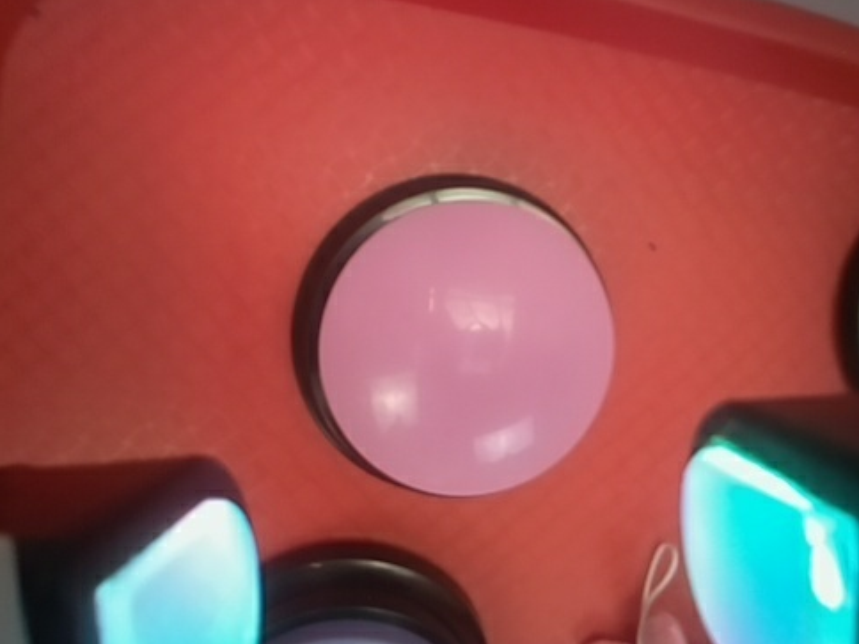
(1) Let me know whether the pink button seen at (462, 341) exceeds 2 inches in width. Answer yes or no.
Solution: Yes.
